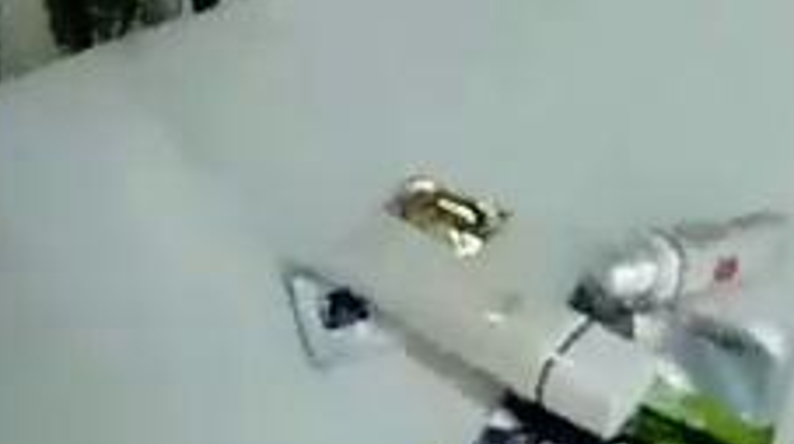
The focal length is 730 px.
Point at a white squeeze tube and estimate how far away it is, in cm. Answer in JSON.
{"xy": [550, 354], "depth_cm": 28.9}
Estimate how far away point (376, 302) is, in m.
0.341
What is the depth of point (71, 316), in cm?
34.5
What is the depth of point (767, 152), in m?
0.458
